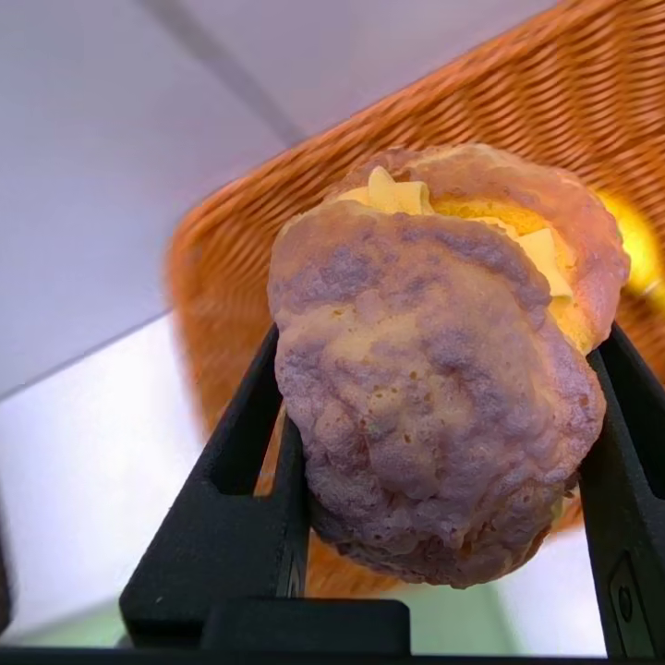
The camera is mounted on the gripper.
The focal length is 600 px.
depth from camera for the golden-brown bread roll
In cm, please. Digits only. Answer: 8.7
Determine the physical width of the golden-brown bread roll. In cm, please. Digits only. Answer: 5.1
What is the real-world size of the golden-brown bread roll at its longest in cm? Digits only. Answer: 7.7
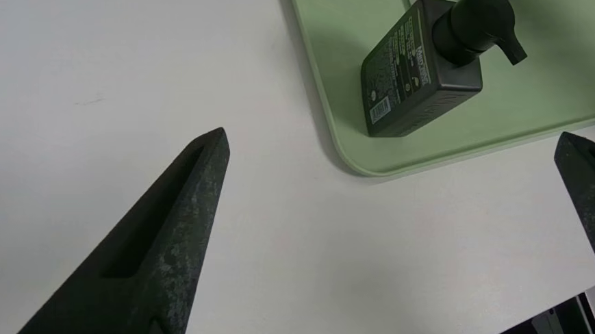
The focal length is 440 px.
depth from camera for the green tray
In cm, please. Digits only. Answer: 44.7
Determine the physical width of the dark bottle. In cm, please. Digits only. Answer: 6.6
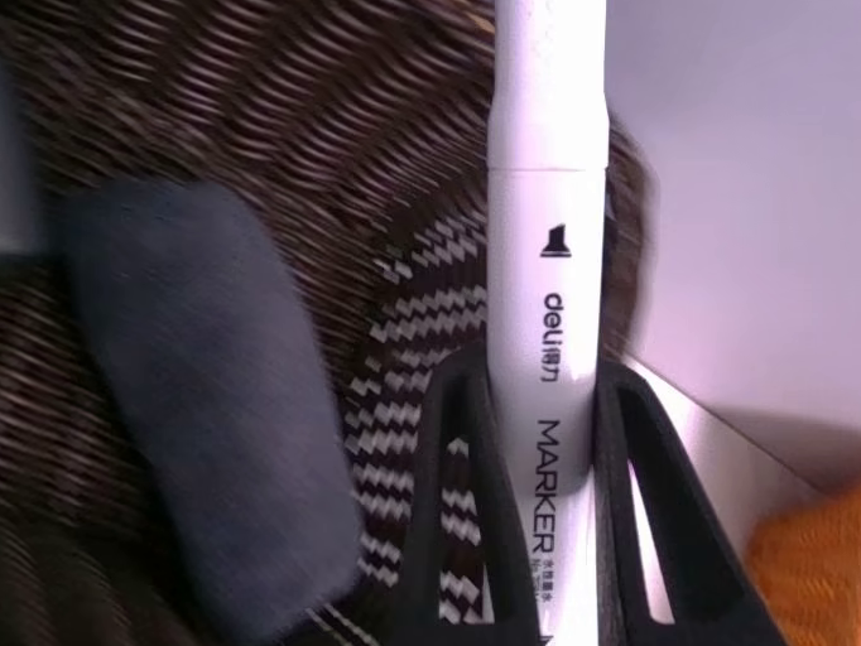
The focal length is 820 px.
depth from camera for the cloth at (197,328)
In cm, please. Digits only. Answer: 20.8
Determine the physical width of the cloth at (197,328). In cm, please. Digits only. Answer: 5.3
